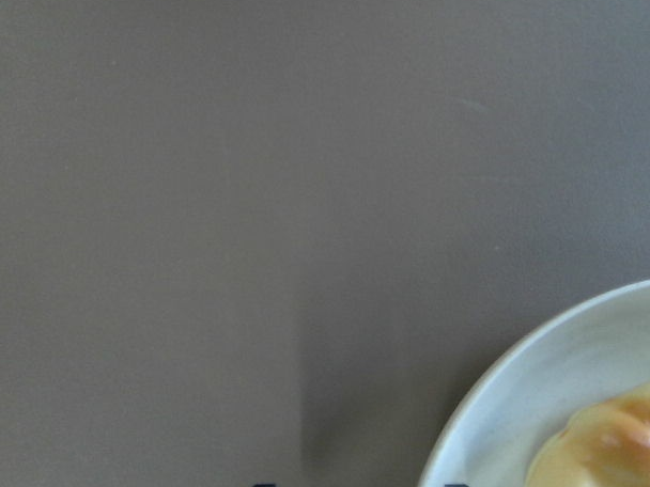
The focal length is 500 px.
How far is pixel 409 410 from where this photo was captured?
0.177 metres

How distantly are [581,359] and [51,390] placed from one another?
183 millimetres

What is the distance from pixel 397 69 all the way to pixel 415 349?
0.337 ft

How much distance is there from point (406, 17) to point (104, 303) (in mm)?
151

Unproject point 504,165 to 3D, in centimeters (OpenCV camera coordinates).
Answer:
(6.6, -2.9, 18.5)

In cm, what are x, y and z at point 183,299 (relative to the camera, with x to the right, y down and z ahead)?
(-5.0, 2.0, 17.4)

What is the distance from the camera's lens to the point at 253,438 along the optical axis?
0.173 m

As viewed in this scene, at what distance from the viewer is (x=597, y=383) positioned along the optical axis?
176 millimetres

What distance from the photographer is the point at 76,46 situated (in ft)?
0.579

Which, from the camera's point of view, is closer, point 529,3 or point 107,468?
point 107,468

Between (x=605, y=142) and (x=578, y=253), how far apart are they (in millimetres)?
44

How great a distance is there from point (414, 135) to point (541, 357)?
0.293 feet

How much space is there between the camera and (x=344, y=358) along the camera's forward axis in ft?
0.580

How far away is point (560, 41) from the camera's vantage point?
0.620ft

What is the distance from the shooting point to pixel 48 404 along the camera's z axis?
0.169 meters

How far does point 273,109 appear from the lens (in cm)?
18.0

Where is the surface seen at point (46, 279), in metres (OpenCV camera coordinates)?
(-0.096, 0.012, 0.171)

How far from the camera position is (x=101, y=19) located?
0.177 m

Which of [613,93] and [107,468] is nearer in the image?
[107,468]

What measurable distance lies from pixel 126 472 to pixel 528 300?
154 mm
